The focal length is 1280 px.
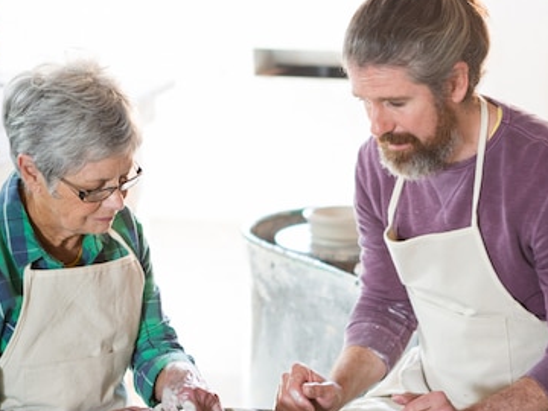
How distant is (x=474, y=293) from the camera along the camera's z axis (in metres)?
2.62

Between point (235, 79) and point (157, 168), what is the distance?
2.35 feet

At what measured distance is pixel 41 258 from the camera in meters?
2.41

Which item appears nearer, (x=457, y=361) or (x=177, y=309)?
(x=457, y=361)

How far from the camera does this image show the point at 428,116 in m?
2.52

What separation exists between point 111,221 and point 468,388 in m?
0.82

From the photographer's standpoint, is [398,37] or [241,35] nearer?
[398,37]

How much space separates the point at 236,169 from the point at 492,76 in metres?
1.51

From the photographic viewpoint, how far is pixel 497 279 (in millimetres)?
2575

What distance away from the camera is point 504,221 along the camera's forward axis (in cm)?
254

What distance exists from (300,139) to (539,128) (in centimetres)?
445

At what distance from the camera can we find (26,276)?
2368 millimetres

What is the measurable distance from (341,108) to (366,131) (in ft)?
0.59

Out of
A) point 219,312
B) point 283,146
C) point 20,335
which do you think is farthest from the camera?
point 283,146

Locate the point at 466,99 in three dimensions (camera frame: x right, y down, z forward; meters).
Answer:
(0.39, -0.21, 2.56)

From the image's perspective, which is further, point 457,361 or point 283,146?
point 283,146

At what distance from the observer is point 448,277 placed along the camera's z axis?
2.64 metres

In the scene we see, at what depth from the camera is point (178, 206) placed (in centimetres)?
734

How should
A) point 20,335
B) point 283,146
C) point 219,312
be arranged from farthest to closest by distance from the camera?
point 283,146, point 219,312, point 20,335

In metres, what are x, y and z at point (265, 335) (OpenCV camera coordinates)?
(-0.03, 0.39, 3.81)

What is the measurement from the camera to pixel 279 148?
23.1 ft

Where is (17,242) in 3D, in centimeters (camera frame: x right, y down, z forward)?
(-47, 7, 238)

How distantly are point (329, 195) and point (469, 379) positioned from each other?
172 inches
